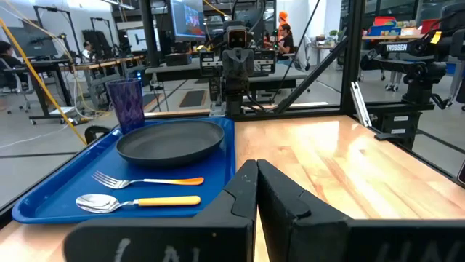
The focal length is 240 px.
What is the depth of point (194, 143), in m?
0.587
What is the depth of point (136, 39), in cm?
560.6
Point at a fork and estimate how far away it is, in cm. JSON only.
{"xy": [115, 184], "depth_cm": 44.3}
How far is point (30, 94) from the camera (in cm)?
495.3
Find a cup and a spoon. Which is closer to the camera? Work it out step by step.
Cup: at (123, 88), depth ≈ 62.2 cm
Spoon: at (97, 203), depth ≈ 37.4 cm
Comparison: 37.4 < 62.2
Closer to the camera: spoon
